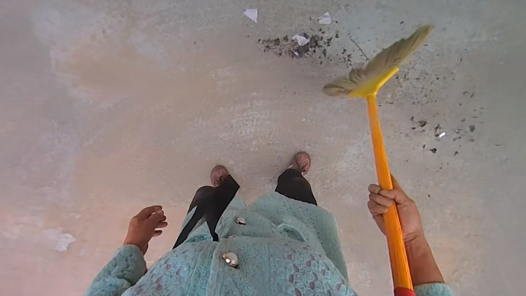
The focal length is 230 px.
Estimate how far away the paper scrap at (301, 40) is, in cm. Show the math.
Opposite edges: (294, 35), (305, 44)
True span ~ 7.0 cm
Span in the image = sqrt((305 - 294)**2 + (44 - 35)**2) = 14 px
Depth = focal length * true span / span in the image = 230 * 7.0 / 14 = 115.0 cm
